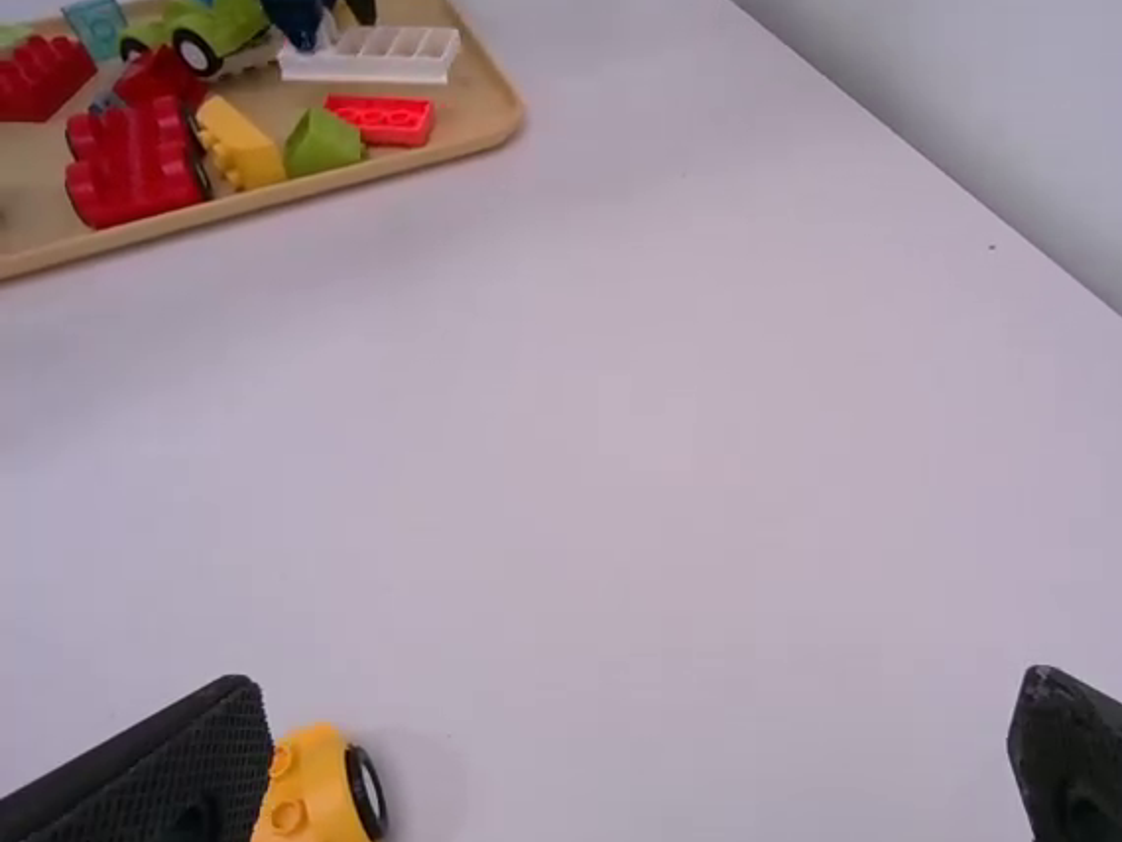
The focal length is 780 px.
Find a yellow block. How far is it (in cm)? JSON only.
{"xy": [243, 152], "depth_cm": 39.9}
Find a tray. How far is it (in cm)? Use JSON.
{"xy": [479, 113], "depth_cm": 46.1}
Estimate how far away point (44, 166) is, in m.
0.439
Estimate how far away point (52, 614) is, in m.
0.274
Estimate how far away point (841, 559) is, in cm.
28.5
